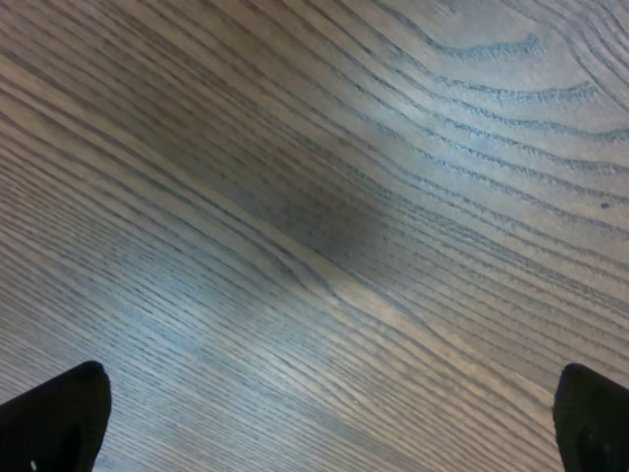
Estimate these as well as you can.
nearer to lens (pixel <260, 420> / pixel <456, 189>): pixel <456, 189>
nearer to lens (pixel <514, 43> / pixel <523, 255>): pixel <514, 43>
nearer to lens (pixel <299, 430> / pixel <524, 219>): pixel <524, 219>
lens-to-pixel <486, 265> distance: 192 millimetres
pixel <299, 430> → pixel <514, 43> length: 206 millimetres
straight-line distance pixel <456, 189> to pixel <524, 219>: 34 millimetres
